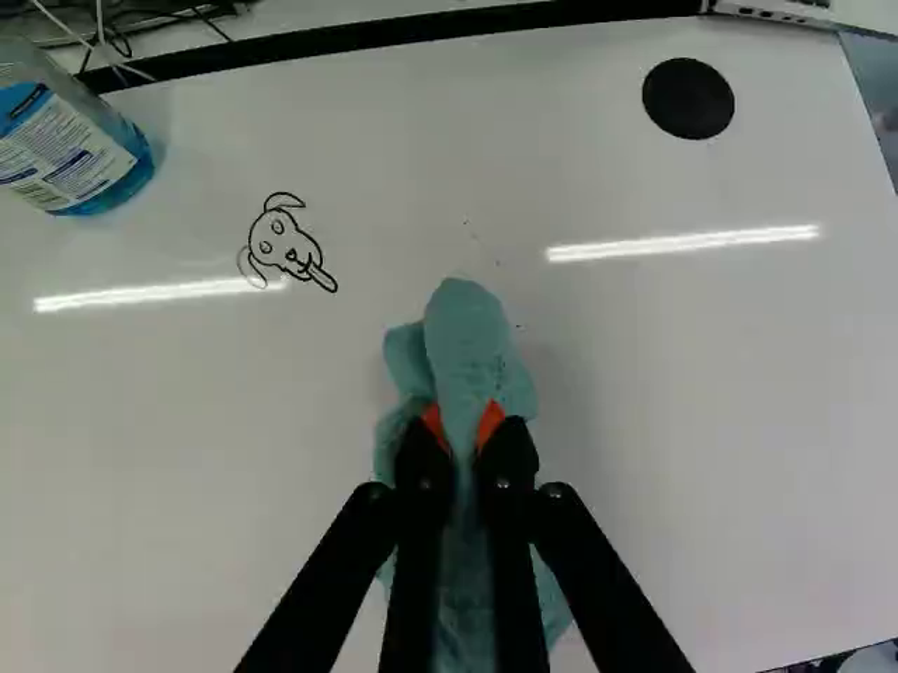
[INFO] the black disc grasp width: 3.6 inches.
